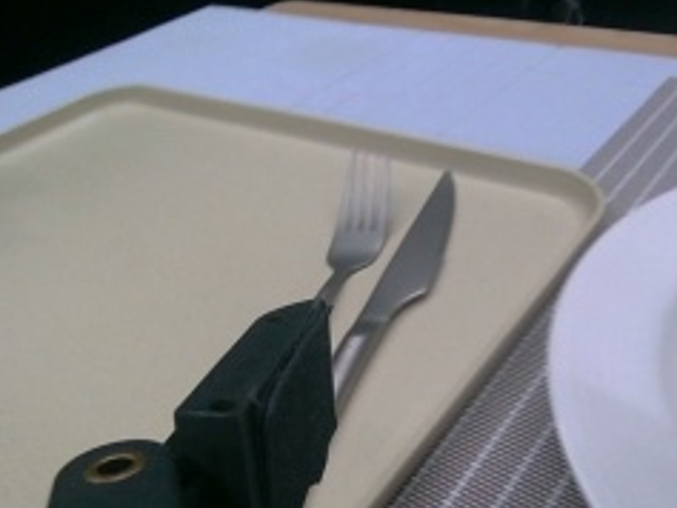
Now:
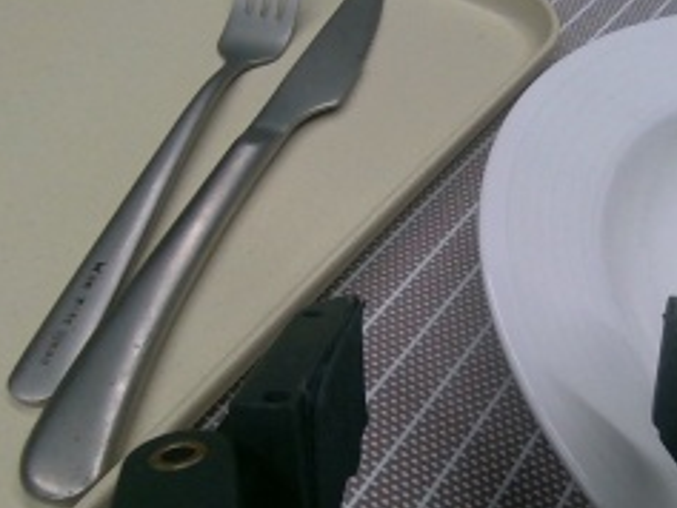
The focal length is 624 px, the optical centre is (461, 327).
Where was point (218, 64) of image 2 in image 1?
[328, 273]
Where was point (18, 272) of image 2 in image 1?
hidden
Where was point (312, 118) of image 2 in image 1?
[406, 306]
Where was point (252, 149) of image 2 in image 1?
[360, 339]
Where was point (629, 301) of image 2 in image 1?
out of view
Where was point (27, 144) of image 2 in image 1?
[189, 356]
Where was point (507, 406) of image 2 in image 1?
out of view
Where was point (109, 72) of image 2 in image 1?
[247, 292]
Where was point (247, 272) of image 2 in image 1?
[362, 442]
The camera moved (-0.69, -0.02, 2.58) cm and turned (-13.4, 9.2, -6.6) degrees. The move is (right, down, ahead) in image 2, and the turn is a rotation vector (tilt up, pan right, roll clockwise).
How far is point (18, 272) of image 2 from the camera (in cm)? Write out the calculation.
Match in image 1: hidden, so can't triangulate
Depth ≈ 15.5 cm
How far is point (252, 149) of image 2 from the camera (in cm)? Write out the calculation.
Match in image 1: (360, 339)
Lens distortion: small
Corrected for the turn = (360, 339) rotated by (13.4, -9.2, 6.6) degrees = (257, 170)
Disparity in y = 170 - 149 = 21 px
Pixels from centre = 170 - 327 = -157 px
Depth = (focal length · move down - pixels from centre · move ahead) / disparity = (624 · (-0.02) - (-157) · 2.58) / 21 = (-12.48 - (-405.06)) / 21 = 392.58 / 21 = 18.7 cm
